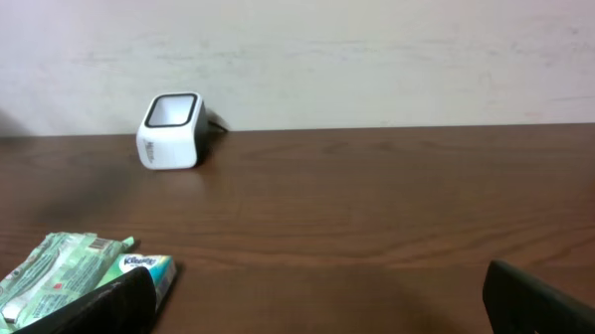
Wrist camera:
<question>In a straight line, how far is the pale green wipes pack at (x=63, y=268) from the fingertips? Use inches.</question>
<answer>My estimate: 11.7 in.</answer>
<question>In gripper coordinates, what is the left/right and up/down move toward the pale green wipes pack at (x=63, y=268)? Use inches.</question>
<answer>Go 8.8 in left and 4.8 in down.</answer>
